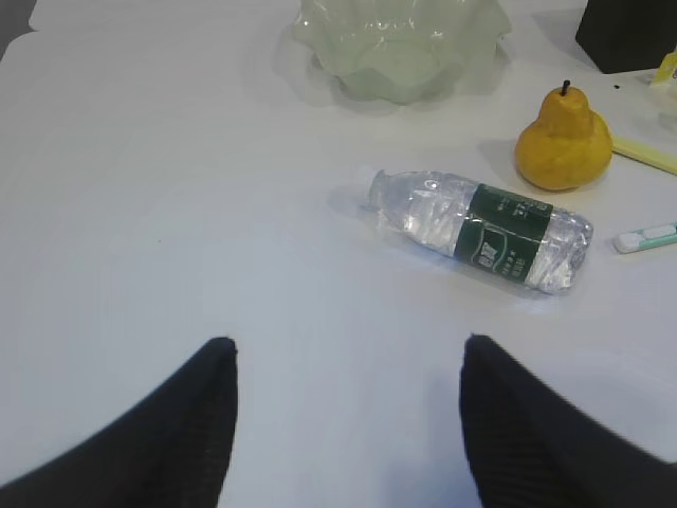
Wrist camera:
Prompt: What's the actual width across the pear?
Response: Around 7.0 centimeters

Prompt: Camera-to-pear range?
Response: Around 41.9 centimeters

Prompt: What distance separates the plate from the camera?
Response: Around 59.6 centimeters

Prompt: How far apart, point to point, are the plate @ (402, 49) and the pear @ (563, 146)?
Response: Around 25.1 centimeters

